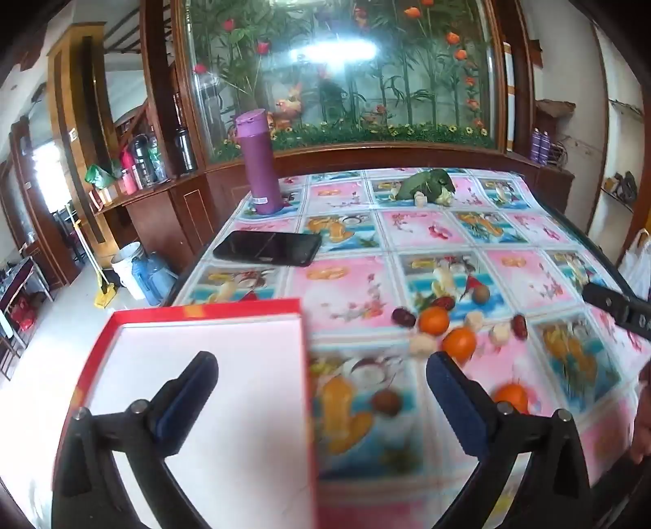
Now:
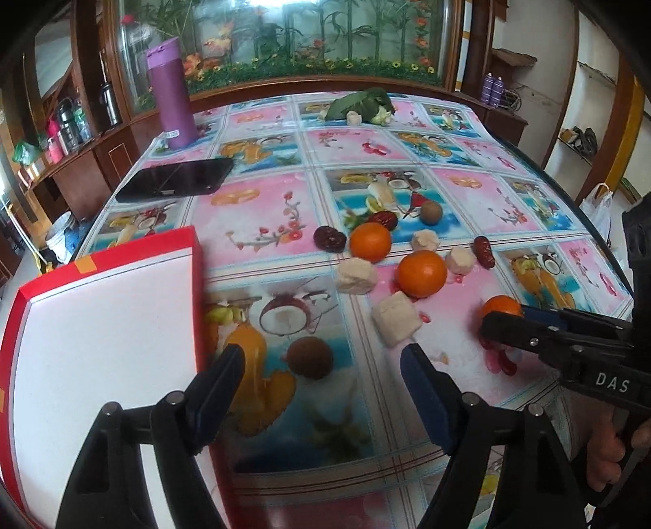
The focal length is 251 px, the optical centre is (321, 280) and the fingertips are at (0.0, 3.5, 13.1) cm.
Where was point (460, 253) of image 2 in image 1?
[501, 329]
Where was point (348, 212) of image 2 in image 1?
[418, 294]
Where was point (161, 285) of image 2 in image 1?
[271, 340]
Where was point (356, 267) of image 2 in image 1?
[423, 341]
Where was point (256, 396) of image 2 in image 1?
[343, 428]
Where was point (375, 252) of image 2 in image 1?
[437, 329]
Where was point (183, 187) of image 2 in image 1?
[280, 258]
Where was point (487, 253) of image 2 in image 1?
[522, 328]
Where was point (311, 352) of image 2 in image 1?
[386, 399]
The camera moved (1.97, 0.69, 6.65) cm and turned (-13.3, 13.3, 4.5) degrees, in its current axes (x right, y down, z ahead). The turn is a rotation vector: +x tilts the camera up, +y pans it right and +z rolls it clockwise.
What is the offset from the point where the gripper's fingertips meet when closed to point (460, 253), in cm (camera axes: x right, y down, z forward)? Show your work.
Match in image 1: (501, 329)
Lens distortion: too large to triangulate
Estimated depth ≈ 17.8 cm
Right of the camera ≈ 11.1 cm
Down from the camera ≈ -2.2 cm
Offset = (right, down, depth) - fingertips = (11.1, -2.2, 17.8) - (0.0, 3.5, 13.1) = (11.1, -5.7, 4.7) cm
Between the fingers? no
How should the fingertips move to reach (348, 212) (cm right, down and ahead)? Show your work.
Match in image 1: (418, 294)
Lens distortion: too large to triangulate
Estimated depth ≈ 22.7 cm
Right of the camera ≈ 2.5 cm
Down from the camera ≈ -6.4 cm
Offset = (right, down, depth) - fingertips = (2.5, -6.4, 22.7) - (0.0, 3.5, 13.1) = (2.5, -9.9, 9.6) cm
Between the fingers? no
